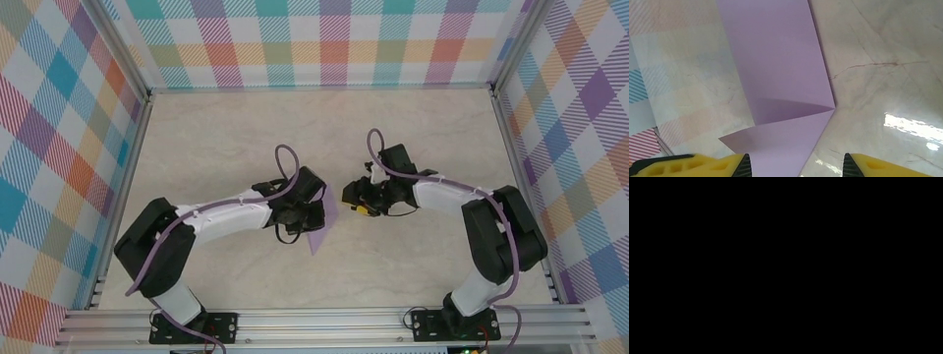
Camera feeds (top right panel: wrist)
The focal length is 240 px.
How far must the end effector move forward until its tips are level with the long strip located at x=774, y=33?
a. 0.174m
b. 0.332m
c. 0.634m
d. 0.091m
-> d.
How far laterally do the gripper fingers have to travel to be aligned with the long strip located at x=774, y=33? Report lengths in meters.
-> 0.014m left
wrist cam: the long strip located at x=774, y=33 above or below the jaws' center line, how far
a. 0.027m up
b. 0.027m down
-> a.
